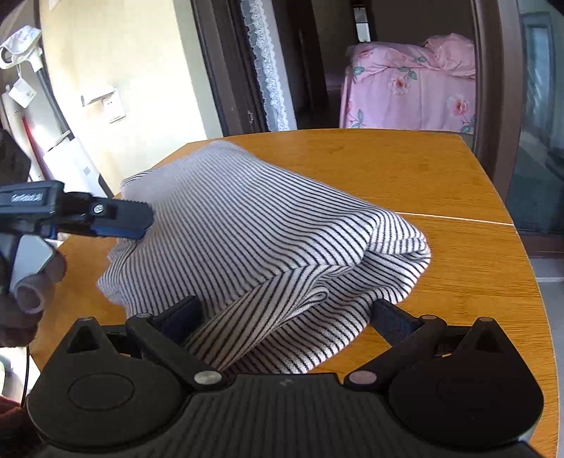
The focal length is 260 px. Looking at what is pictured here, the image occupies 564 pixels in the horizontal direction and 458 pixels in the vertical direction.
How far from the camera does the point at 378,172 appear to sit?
300mm

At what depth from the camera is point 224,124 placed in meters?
0.755

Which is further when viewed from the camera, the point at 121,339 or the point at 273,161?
the point at 273,161

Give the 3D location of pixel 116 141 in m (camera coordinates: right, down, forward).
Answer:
(-0.654, -0.380, 0.812)

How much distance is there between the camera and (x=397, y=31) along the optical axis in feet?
6.957

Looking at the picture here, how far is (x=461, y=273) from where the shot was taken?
17.1cm

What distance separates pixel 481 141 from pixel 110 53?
119.7 centimetres

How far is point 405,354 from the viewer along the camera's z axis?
6.6cm

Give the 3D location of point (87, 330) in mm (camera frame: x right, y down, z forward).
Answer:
(-67, 31, 67)

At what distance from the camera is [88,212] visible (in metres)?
0.144

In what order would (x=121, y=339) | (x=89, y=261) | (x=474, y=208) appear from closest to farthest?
(x=121, y=339)
(x=474, y=208)
(x=89, y=261)

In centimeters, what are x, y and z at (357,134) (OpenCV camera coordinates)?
(12.4, -18.3, 42.0)

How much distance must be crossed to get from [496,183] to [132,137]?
1.206 meters

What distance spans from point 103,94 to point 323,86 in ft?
9.459

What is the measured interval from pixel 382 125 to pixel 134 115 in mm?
1076

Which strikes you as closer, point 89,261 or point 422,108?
point 89,261

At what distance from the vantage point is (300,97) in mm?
2556

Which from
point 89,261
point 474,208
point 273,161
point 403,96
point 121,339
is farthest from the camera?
point 403,96

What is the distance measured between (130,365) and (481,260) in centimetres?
23.9

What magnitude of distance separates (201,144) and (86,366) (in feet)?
1.899

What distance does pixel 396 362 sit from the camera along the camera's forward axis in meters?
0.063

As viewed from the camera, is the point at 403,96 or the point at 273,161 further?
the point at 403,96

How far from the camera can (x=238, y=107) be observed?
0.722 metres
